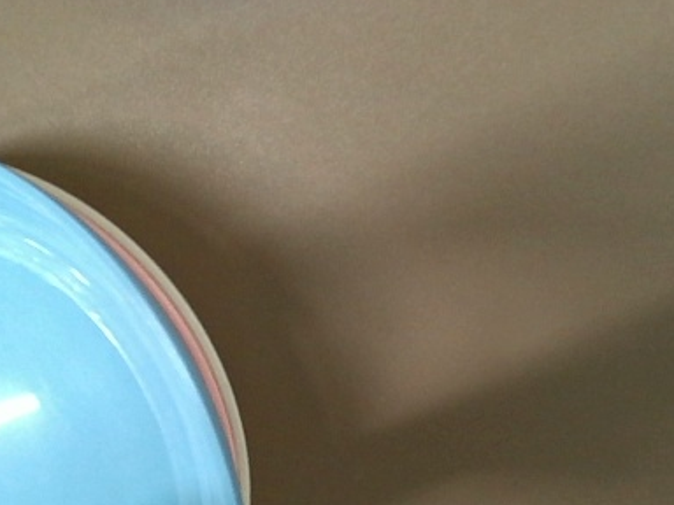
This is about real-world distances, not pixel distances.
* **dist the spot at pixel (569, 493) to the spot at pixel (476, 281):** 0.073 m.
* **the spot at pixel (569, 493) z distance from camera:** 0.209 m.
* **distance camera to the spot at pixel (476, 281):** 0.205 m.
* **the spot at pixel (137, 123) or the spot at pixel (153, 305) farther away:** The spot at pixel (137, 123).
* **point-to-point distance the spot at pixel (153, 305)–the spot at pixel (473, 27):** 0.121 m.
